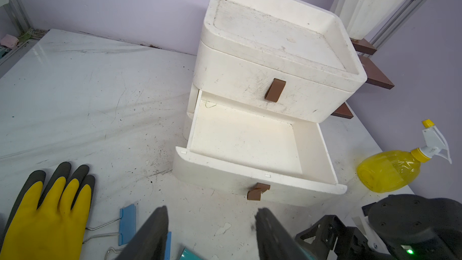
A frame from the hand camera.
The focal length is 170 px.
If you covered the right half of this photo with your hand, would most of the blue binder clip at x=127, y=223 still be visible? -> Yes.
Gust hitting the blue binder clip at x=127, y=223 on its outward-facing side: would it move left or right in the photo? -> Right.
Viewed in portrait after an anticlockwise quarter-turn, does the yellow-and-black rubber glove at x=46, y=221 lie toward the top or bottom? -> Bottom.
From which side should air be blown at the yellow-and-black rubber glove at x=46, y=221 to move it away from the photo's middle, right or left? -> Right.
